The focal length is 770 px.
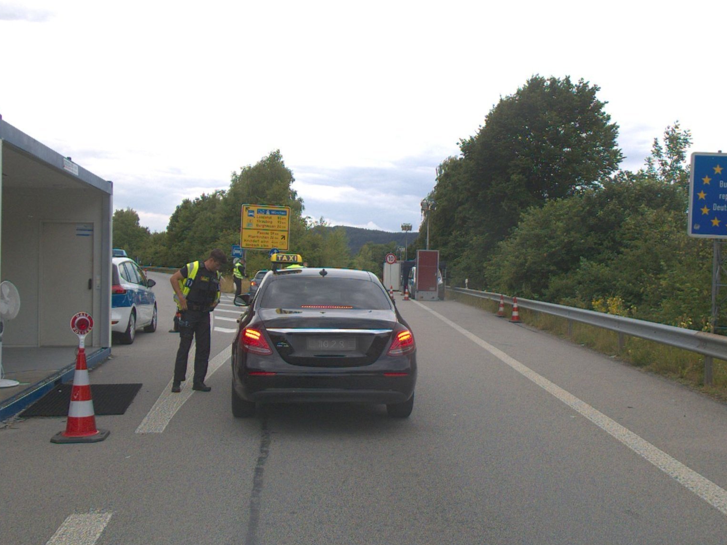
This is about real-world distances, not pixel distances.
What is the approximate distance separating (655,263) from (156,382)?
15658mm

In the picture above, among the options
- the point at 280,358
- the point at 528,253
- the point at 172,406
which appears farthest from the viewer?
the point at 528,253

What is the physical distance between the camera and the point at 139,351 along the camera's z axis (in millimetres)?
13711

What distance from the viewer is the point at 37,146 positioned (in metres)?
8.28

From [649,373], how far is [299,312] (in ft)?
20.8

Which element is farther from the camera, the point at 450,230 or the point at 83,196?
the point at 450,230

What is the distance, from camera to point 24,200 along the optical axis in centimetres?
1267

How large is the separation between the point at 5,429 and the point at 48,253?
6.33 meters

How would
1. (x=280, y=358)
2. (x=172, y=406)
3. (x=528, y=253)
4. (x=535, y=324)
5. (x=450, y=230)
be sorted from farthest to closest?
(x=450, y=230), (x=528, y=253), (x=535, y=324), (x=172, y=406), (x=280, y=358)

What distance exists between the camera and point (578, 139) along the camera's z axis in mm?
43101

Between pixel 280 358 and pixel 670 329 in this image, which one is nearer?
pixel 280 358

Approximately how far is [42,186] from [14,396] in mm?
5448

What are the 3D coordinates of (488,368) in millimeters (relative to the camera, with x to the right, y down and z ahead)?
(1954, 1436, 12041)

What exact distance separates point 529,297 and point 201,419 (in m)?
18.7

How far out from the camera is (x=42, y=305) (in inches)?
502

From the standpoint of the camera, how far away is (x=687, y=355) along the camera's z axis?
39.7ft

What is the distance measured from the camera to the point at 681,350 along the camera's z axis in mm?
12310

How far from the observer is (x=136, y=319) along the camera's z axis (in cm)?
1501

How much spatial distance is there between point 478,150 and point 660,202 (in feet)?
61.6

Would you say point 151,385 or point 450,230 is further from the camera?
point 450,230

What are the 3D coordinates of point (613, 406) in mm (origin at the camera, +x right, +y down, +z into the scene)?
(2873, 1463, 8855)

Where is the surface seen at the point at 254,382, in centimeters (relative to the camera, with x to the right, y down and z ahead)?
(-98, 94, 688)

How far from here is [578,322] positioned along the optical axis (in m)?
18.8
